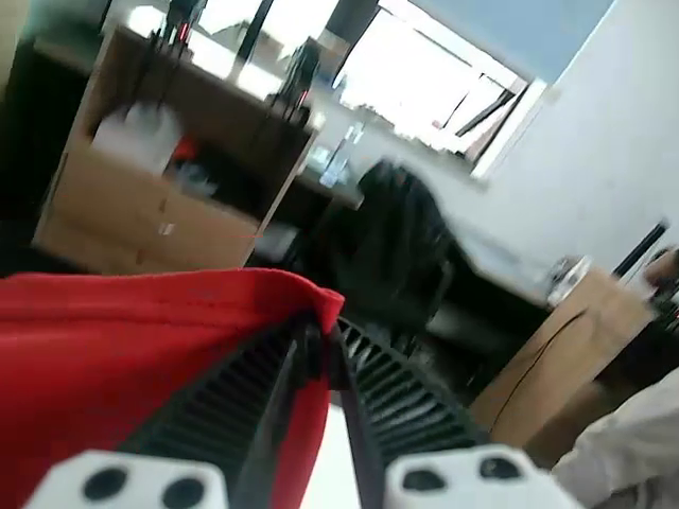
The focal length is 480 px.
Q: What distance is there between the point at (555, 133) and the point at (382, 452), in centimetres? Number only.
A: 242.0
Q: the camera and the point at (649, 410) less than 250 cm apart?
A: yes
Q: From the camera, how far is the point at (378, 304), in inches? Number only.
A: 75.0
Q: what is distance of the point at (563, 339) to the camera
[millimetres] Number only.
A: 1856
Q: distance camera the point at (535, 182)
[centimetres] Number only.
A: 231.7
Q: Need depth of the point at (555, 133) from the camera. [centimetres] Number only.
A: 222.8
